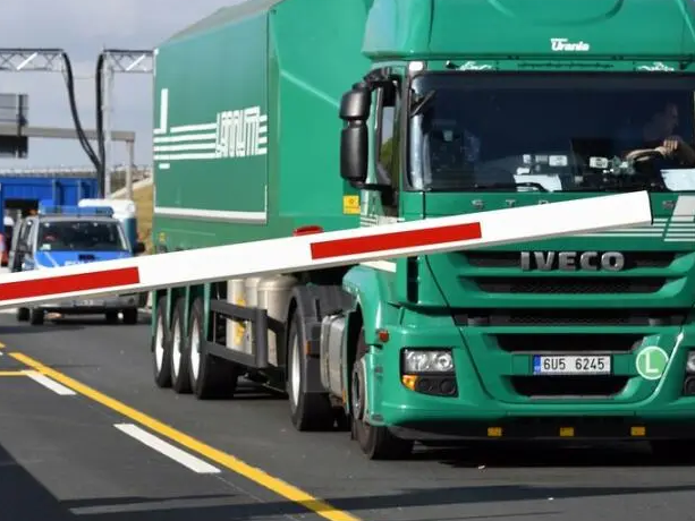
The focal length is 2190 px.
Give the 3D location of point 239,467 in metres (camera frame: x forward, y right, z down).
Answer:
(14.57, -0.72, 1.38)

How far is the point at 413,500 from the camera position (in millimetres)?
12740

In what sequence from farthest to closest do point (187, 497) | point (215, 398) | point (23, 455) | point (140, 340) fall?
point (140, 340) → point (215, 398) → point (23, 455) → point (187, 497)

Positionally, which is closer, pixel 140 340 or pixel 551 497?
pixel 551 497

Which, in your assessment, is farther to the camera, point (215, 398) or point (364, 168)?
point (215, 398)

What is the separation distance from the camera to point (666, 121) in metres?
14.1

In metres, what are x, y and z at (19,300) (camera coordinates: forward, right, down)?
(7.50, -1.12, 0.14)

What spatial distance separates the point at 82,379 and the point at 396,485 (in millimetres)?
10751

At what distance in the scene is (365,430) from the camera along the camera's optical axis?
15.2 meters

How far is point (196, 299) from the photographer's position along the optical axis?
21026 mm

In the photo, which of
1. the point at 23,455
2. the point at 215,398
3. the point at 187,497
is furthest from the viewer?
the point at 215,398

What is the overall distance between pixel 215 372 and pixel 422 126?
7093 millimetres

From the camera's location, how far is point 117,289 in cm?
749

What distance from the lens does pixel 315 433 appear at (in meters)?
17.1

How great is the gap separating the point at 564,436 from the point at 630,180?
1.73m

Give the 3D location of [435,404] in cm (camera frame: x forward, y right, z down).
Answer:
(1405, 57, 93)

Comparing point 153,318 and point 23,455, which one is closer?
point 23,455

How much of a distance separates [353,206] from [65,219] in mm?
24537

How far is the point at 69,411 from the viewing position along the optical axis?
19.4 m

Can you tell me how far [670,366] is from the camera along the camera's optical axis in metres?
14.2

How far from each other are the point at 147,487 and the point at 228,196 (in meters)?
6.45

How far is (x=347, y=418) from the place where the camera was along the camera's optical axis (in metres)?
17.7

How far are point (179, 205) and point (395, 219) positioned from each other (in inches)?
342
